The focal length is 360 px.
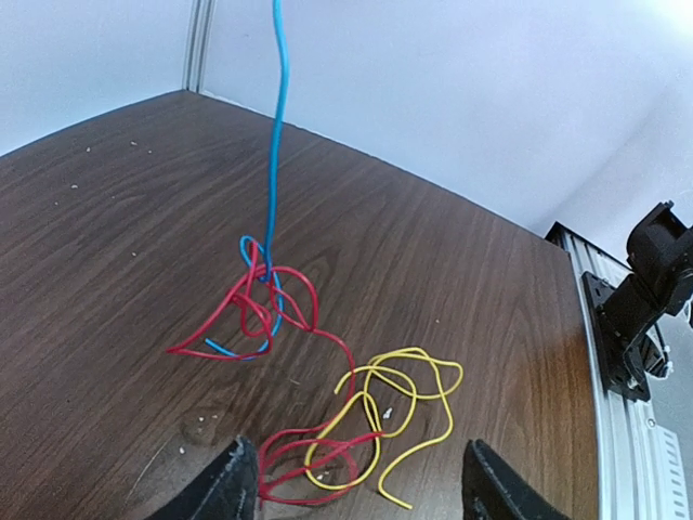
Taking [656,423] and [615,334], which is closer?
[656,423]

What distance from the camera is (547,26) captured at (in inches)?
14.73

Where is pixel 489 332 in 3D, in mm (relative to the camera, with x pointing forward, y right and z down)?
(300, 117, 53)

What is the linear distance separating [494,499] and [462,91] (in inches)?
20.73

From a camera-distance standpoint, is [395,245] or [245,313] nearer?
[245,313]

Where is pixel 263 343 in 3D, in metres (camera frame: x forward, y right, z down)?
(0.230, -0.060, 0.047)

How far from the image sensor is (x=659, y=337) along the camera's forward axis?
368 mm

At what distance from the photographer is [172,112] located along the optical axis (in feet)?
1.543

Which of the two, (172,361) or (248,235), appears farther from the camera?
(248,235)

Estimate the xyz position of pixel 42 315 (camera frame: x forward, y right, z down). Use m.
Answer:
(0.185, -0.215, 0.031)

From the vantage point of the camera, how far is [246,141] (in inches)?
17.62

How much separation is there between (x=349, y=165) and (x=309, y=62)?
21.5 centimetres

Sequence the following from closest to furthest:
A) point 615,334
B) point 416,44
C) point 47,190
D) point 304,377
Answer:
1. point 304,377
2. point 47,190
3. point 615,334
4. point 416,44

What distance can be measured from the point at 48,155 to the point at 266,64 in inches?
15.14

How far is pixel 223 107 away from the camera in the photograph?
52.2 centimetres

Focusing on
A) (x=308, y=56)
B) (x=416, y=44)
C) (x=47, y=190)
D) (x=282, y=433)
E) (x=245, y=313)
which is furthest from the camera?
(x=308, y=56)

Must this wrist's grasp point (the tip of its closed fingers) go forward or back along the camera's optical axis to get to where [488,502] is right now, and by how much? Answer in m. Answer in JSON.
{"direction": "back", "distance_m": 0.022}

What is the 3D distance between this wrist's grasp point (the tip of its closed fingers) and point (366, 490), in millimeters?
107

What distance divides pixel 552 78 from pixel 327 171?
0.345m

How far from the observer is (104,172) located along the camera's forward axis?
0.317 meters

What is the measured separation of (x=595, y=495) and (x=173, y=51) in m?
0.820

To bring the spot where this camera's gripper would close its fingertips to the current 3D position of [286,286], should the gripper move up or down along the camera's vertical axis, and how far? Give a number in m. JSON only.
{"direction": "up", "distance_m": 0.041}

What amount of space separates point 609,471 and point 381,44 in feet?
1.916

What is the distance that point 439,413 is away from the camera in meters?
0.226

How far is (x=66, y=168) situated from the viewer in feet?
1.002

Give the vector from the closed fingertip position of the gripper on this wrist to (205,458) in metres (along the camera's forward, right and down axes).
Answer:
(0.071, -0.081, 0.046)

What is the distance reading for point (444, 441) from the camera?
0.211 meters
